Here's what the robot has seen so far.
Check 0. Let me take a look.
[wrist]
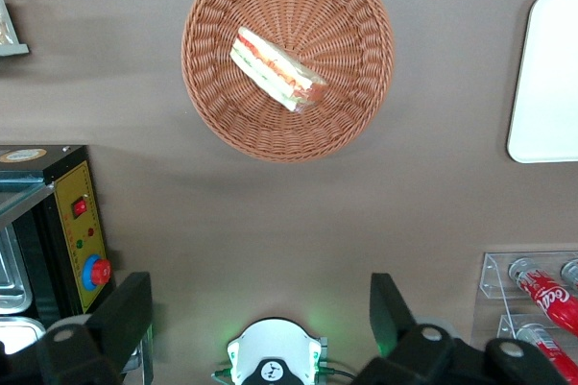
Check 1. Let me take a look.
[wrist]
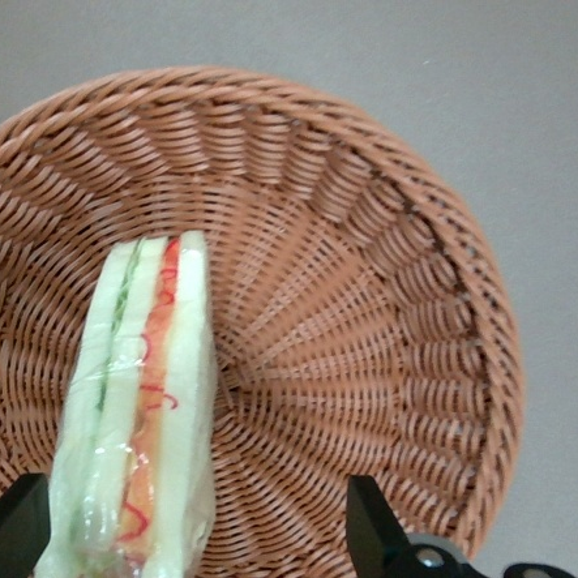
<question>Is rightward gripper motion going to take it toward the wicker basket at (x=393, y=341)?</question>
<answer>Yes.</answer>
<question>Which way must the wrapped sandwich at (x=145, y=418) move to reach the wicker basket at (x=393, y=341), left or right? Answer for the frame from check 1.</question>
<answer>Right.</answer>
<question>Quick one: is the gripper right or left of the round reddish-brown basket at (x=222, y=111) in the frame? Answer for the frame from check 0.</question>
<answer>Right.</answer>
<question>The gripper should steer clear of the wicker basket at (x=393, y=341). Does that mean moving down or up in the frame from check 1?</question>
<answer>Down.</answer>
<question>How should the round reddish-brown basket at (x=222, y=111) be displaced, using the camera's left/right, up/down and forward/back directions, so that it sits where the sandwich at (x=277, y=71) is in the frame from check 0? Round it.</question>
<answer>0.09 m to the right / 0.04 m up / 0.09 m back.</answer>
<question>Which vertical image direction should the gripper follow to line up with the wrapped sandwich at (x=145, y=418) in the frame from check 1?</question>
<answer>Up.</answer>
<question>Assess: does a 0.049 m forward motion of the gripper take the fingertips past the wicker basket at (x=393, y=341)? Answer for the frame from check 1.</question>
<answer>No.</answer>
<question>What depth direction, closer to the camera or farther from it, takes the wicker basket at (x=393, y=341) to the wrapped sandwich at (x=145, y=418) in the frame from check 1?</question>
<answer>Closer.</answer>
